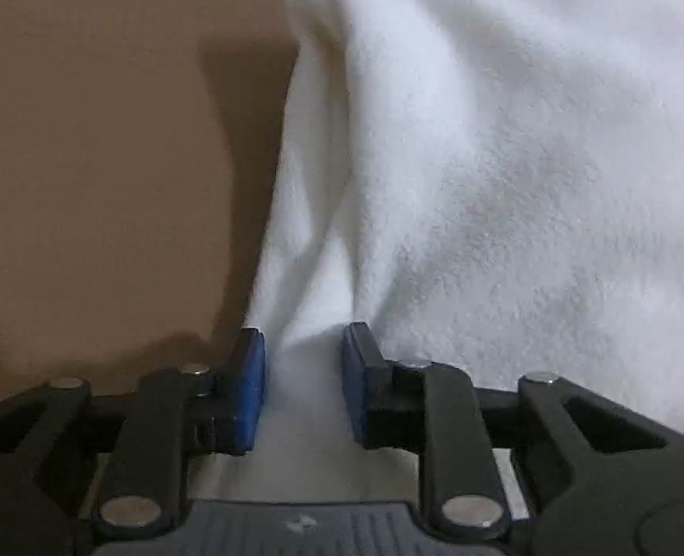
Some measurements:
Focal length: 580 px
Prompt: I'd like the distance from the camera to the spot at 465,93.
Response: 17.5 cm

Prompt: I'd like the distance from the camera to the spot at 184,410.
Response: 9.2 cm

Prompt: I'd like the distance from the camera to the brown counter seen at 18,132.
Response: 24.7 cm

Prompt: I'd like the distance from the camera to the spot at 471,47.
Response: 17.9 cm

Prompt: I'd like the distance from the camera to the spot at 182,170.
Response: 24.3 cm

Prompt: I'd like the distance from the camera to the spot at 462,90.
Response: 17.5 cm

